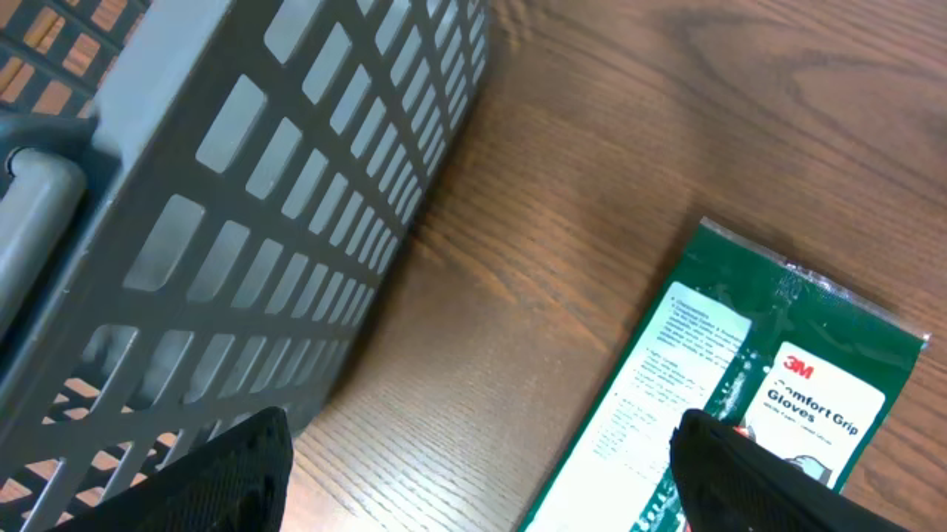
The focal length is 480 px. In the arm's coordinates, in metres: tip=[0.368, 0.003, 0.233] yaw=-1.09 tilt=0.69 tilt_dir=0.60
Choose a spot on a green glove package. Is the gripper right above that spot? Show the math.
Green glove package: pixel (764, 348)
Going straight down, the gripper lands at: (508, 396)
Gap right in the picture ≈ 0.151 m
Gap up in the picture ≈ 0.031 m
Picture right, in the arm's axes = (cos(yaw), sin(yaw)) = (cos(-1.09), sin(-1.09)) = (0.462, -0.887)
Picture up, in the arm's axes = (-sin(yaw), cos(yaw)) = (0.887, 0.462)
Move = gap right × picture right + gap up × picture up = 0.151 × (0.462, -0.887) + 0.031 × (0.887, 0.462) = (0.097, -0.120) m
Goal = tip + move = (0.368, 0.003) + (0.097, -0.120) = (0.465, -0.117) m
Length of the move = √(0.097² + (-0.120)²) = 0.154 m
Lined up (within 0.02 m)? 0.154 ≥ 0.02, so no
